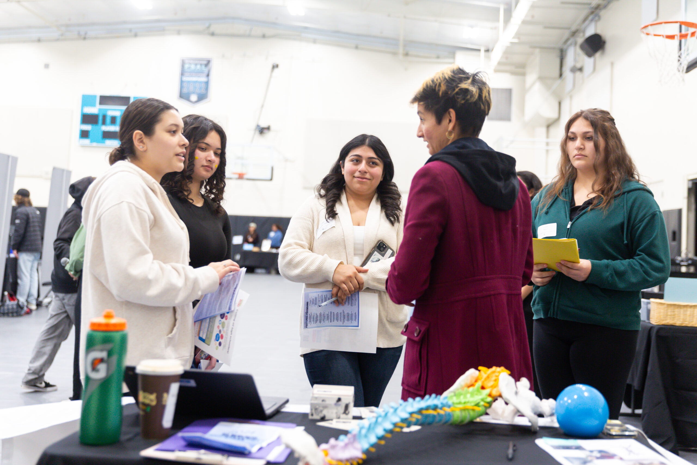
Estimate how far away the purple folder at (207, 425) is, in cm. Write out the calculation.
Endpoints: (165, 439), (290, 451)
Actual size ~ 20.3 cm
Apparent size = sqrt((290 - 165)**2 + (451 - 439)**2) = 126 px
Focal length ~ 520 px
Depth = focal length * actual size / apparent size = 520 * 20.3 / 126 = 83.8 cm
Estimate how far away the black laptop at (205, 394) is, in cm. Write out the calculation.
Endpoints: (130, 392), (288, 399)
Actual size ~ 28.8 cm
Apparent size = sqrt((288 - 130)**2 + (399 - 392)**2) = 158 px
Depth = focal length * actual size / apparent size = 520 * 28.8 / 158 = 94.8 cm
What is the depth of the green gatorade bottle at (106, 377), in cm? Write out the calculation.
Endpoints: (109, 309), (98, 445)
Actual size ~ 21.9 cm
Apparent size = sqrt((109 - 98)**2 + (445 - 309)**2) = 136 px
Depth = focal length * actual size / apparent size = 520 * 21.9 / 136 = 83.7 cm
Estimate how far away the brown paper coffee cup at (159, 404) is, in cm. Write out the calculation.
Endpoints: (159, 359), (159, 438)
Actual size ~ 13.1 cm
Apparent size = 438 - 359 = 79 px
Depth = focal length * actual size / apparent size = 520 * 13.1 / 79 = 86.2 cm
